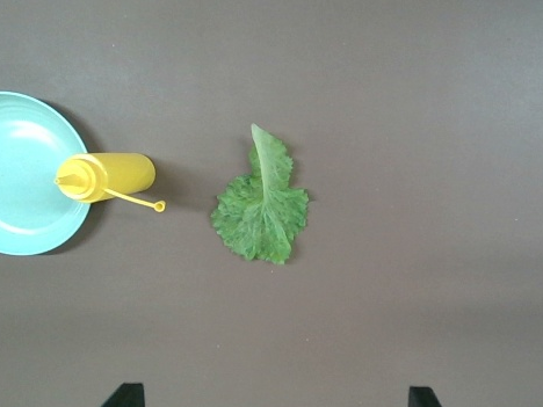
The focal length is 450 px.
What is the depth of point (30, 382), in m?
0.621
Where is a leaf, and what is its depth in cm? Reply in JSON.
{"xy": [259, 215], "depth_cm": 56.1}
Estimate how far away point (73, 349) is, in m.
0.612
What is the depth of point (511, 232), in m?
0.577
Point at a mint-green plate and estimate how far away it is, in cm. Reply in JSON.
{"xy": [4, 144], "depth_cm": 55.4}
